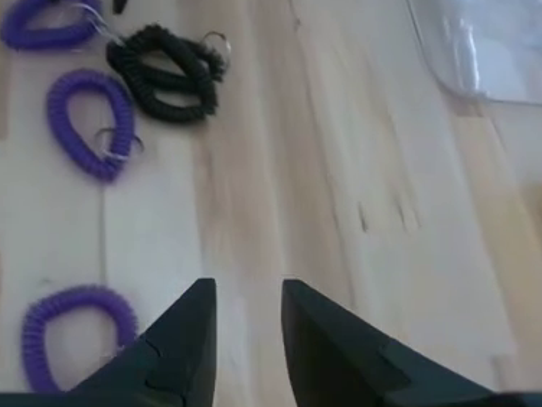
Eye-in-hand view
In terms of distance from the camera, does pixel x=35, y=259 exceed pixel x=433, y=259? True or false?
false
How far off is pixel x=319, y=345 from whoever took this picture? Use a full sentence.
The camera sees pixel x=319, y=345 at a depth of 0.081 m.
Checking: how far is pixel x=529, y=218 from my camera right now? Use a full sentence.
Seen from the camera, pixel x=529, y=218 lies at a depth of 0.315 m.
Depth to pixel x=307, y=220, please. Use a full sentence.
From the lens, pixel x=307, y=220 is about 0.250 m away.
